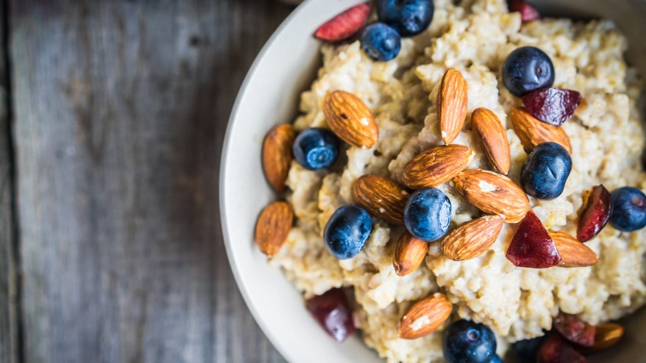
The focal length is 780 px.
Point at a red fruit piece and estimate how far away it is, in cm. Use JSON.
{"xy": [552, 104], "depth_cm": 23.4}
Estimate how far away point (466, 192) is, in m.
0.225
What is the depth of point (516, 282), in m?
0.238
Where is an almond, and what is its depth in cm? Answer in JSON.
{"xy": [493, 193], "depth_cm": 22.4}
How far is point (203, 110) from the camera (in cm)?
29.7
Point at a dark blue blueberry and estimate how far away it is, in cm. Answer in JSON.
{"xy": [546, 171], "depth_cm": 22.3}
